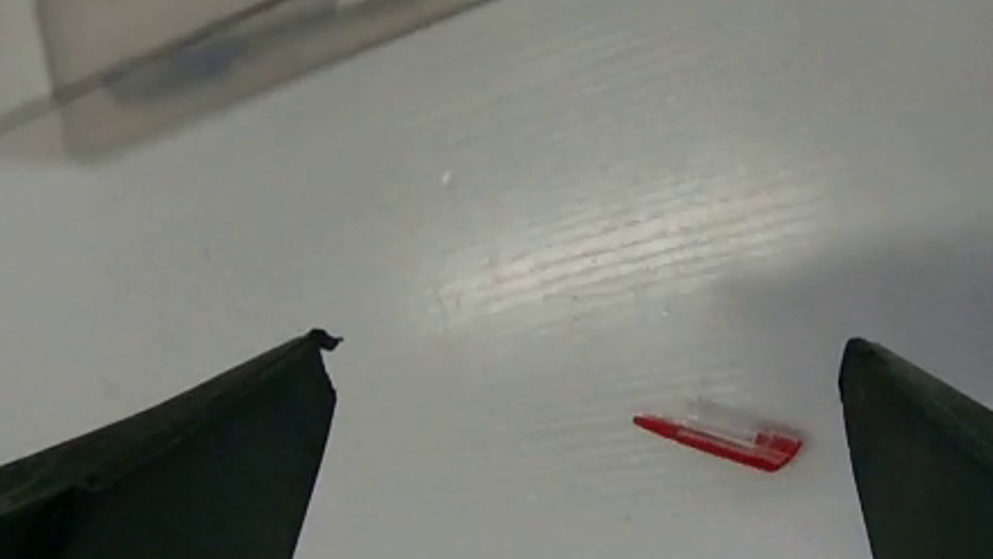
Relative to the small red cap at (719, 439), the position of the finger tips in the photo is higher.
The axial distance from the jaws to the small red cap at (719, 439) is 0.048m.
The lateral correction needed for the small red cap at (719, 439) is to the right.
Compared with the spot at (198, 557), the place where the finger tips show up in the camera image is higher.
